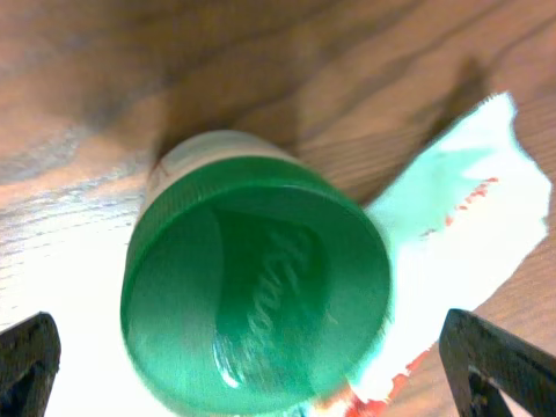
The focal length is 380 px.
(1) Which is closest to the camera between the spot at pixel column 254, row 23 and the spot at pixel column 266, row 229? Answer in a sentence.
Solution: Checking the spot at pixel column 254, row 23 against the spot at pixel column 266, row 229, the one with less depth is the spot at pixel column 266, row 229.
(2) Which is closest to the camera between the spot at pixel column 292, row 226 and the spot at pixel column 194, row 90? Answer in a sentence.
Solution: Checking the spot at pixel column 292, row 226 against the spot at pixel column 194, row 90, the one with less depth is the spot at pixel column 292, row 226.
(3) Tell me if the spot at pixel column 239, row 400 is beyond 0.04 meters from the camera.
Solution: yes
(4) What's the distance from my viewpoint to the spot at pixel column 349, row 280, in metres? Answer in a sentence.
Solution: Relative to the camera, the spot at pixel column 349, row 280 sits at a depth of 0.089 meters.
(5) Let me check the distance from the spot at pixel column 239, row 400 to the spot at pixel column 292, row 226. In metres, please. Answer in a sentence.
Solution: The spot at pixel column 292, row 226 lies at a distance from the spot at pixel column 239, row 400 of about 0.047 meters.
